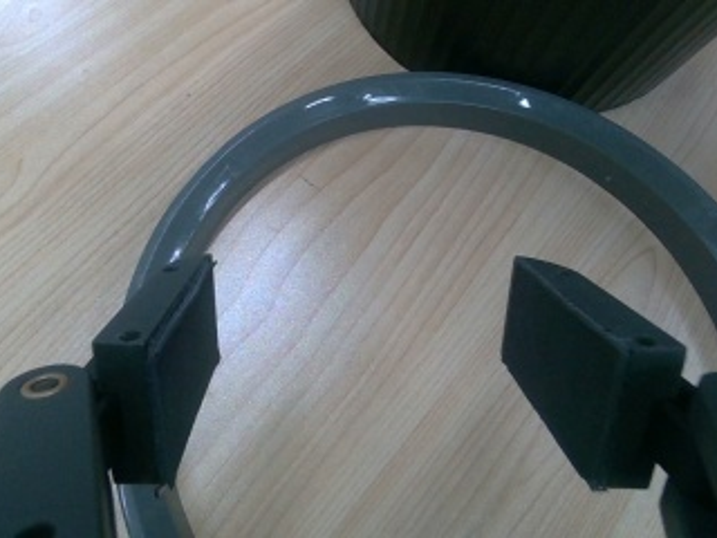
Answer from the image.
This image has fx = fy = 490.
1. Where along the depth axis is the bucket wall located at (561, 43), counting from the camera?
20.3cm
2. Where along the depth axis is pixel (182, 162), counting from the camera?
20.8cm
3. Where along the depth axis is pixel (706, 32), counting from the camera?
21.2cm
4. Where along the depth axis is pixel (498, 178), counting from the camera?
22.8cm
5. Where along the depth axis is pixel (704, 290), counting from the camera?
21.6cm
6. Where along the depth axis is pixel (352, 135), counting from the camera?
22.5cm
